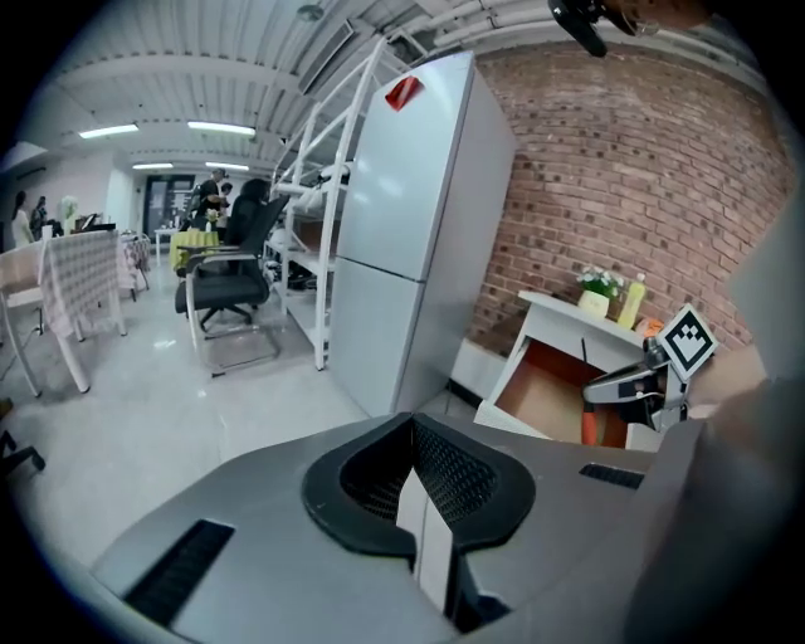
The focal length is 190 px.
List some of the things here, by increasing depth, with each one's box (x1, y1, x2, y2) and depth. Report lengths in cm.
1. grey refrigerator: [330, 53, 516, 416], 45.8 cm
2. white metal rack: [265, 36, 400, 370], 144.6 cm

